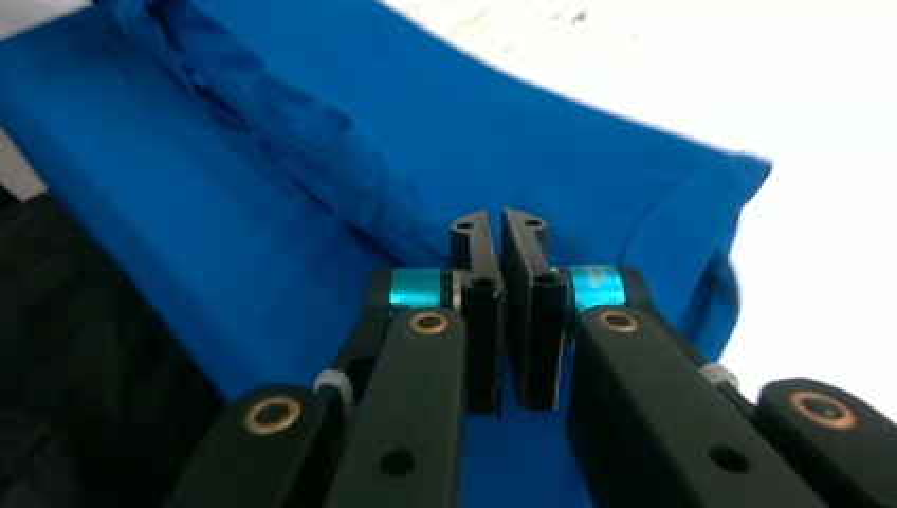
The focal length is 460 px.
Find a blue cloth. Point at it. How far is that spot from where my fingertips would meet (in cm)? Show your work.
Where the fingertips would meet: at (484, 280), depth ≈ 11.2 cm
Blue cloth: at (265, 142), depth ≈ 18.2 cm
Ahead = object depth - fingertip depth = 18.2 - 11.2 = 7.0 cm
Right of the fingertips ≈ -8.1 cm
Down from the fingertips ≈ -5.0 cm
Distance = √(ahead² + right² + down²) = √(7.0² + (-8.1)² + (-5.0)²) = 11.8 cm
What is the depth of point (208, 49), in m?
0.192
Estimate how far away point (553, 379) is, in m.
0.089
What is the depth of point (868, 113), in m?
0.215
